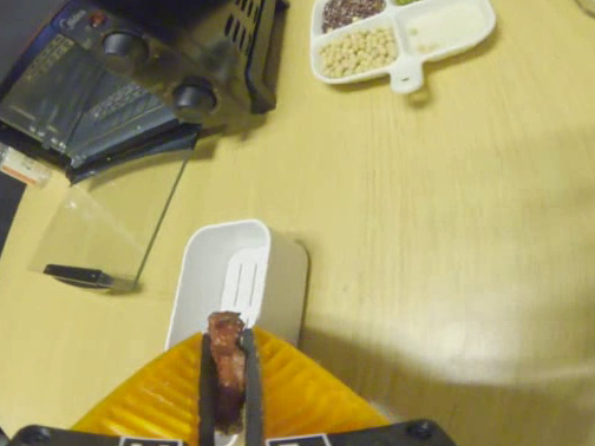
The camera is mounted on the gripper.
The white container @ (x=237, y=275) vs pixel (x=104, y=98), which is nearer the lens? the white container @ (x=237, y=275)
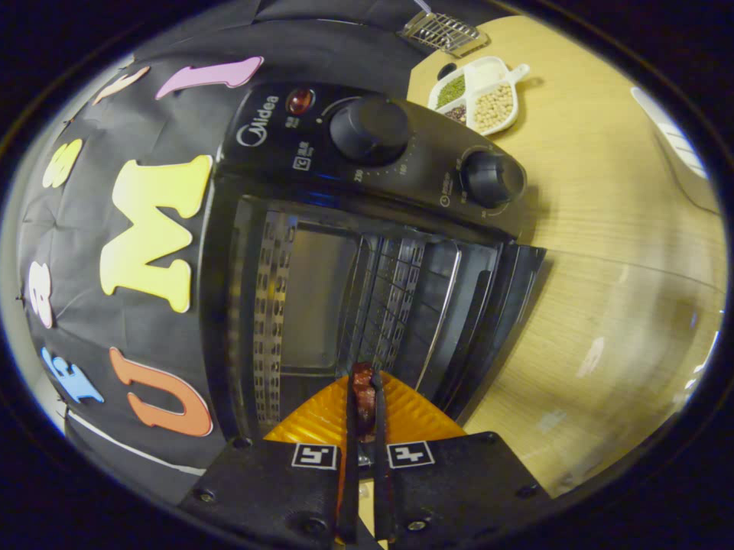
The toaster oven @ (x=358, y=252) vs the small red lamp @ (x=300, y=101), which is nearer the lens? the small red lamp
